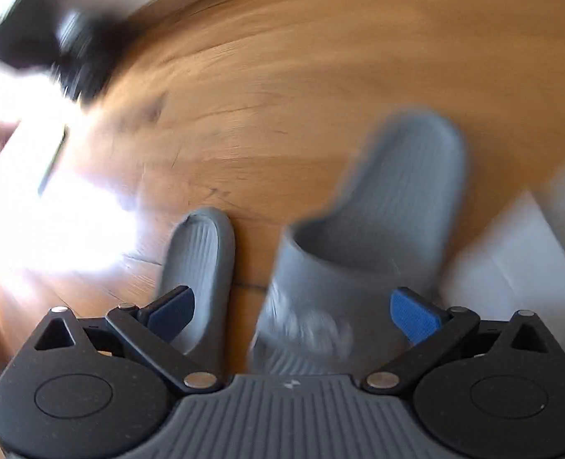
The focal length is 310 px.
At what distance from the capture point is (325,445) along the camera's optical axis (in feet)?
0.141

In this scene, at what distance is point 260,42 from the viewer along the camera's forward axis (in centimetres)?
27.0

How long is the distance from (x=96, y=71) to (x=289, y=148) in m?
0.479

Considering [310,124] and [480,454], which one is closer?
[480,454]

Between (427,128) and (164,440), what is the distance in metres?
0.185

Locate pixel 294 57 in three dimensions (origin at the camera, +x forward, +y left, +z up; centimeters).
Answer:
(24.1, -1.0, 15.1)

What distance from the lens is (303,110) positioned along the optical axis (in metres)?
0.213

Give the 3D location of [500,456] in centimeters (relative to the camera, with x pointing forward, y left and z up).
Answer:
(3.1, -3.7, -3.8)

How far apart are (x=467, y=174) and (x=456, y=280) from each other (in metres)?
0.061

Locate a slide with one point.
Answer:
(371, 229)

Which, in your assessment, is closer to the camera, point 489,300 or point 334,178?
point 489,300

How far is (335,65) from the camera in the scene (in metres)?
0.220

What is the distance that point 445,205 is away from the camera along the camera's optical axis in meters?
0.148

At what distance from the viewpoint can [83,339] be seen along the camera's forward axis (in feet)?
0.226

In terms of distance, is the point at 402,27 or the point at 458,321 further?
the point at 402,27

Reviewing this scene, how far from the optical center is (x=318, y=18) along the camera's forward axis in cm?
25.5

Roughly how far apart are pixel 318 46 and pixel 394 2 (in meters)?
0.101

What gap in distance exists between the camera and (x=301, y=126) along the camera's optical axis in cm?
20.8
